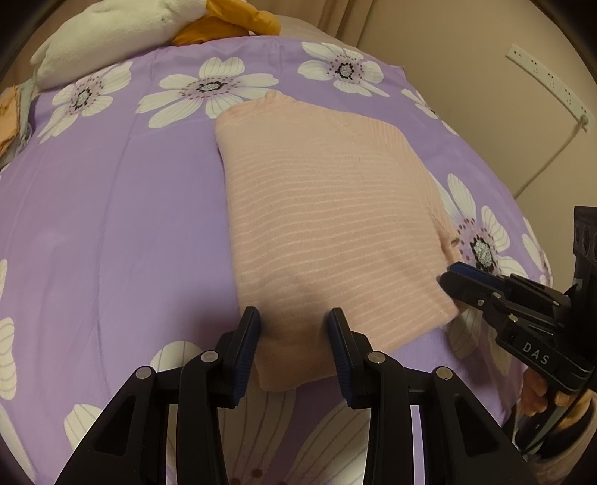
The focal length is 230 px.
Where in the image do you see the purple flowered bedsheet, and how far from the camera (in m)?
(112,224), 0.133 m

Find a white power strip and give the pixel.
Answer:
(549,78)

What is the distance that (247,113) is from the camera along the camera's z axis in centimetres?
18.7

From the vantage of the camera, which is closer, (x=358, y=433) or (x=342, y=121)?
(x=358, y=433)

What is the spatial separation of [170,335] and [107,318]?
4.8 cm

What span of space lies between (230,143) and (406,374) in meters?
0.19

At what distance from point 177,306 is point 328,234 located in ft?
0.32

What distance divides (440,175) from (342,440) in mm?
329

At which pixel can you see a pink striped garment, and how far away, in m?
(328, 224), 0.135 m

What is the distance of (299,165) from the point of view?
0.15 meters

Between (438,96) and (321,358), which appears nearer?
(321,358)

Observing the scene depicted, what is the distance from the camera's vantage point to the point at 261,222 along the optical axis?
0.13 meters

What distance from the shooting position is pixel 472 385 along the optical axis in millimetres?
125

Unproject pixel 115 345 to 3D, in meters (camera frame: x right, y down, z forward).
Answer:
(-0.108, 0.053, 0.096)

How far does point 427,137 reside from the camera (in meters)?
0.33

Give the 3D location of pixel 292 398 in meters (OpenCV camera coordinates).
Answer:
(-0.003, 0.078, 0.109)

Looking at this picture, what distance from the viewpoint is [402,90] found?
48.0cm

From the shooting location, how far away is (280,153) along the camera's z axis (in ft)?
0.50

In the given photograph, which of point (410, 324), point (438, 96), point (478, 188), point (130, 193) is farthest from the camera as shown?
point (438, 96)

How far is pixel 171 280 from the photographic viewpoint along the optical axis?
125 millimetres
